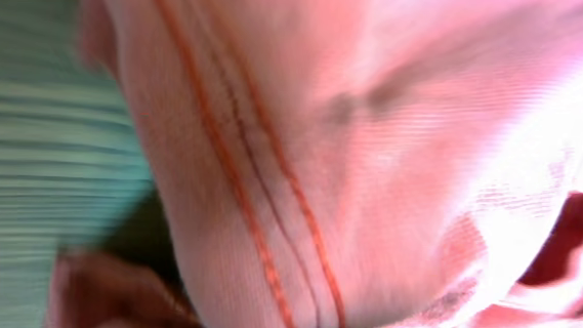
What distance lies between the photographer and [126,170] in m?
0.117

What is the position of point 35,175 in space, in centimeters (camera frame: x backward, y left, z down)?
(-11.1, 8.8, 0.4)

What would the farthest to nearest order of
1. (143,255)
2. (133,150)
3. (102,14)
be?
(143,255) → (133,150) → (102,14)

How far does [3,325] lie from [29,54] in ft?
0.396

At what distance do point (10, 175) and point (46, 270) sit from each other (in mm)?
44

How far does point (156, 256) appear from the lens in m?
0.139

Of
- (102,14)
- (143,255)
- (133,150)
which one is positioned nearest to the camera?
(102,14)

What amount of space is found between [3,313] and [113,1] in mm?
138

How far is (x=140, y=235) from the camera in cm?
13.2

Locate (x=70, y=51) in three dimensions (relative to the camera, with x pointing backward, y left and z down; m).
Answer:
(-0.096, 0.065, -0.033)

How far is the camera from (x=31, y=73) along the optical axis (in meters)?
0.096

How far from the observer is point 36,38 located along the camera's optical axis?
3.62 inches

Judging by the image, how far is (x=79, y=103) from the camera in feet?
0.338

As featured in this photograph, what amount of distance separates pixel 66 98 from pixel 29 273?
0.078 m

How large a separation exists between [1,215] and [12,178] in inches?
0.67

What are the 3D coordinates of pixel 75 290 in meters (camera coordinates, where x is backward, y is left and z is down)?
(-0.129, 0.087, 0.051)

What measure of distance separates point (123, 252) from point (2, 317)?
61 mm

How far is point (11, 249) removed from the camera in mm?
122

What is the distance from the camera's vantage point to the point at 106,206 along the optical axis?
122mm

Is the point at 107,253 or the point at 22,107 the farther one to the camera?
the point at 107,253

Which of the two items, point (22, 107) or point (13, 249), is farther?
point (13, 249)

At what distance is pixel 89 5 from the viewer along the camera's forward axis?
0.090 metres

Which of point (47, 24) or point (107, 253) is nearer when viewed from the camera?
point (47, 24)
